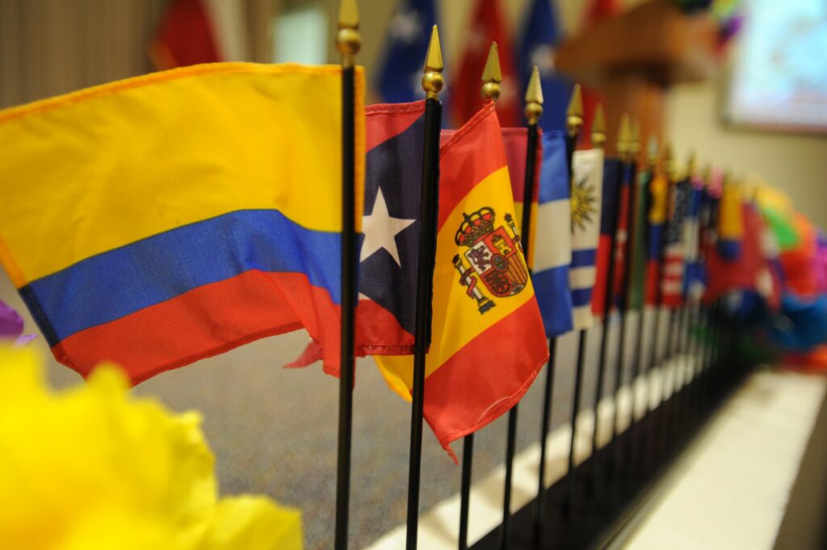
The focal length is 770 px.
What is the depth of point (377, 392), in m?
0.543
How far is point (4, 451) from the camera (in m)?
0.185
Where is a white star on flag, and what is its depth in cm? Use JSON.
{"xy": [381, 230], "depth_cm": 32.5}
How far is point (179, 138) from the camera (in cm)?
29.8
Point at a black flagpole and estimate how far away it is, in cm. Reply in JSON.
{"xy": [570, 150], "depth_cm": 39.1}
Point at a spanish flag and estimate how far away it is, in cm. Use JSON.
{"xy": [475, 292], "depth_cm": 33.4}
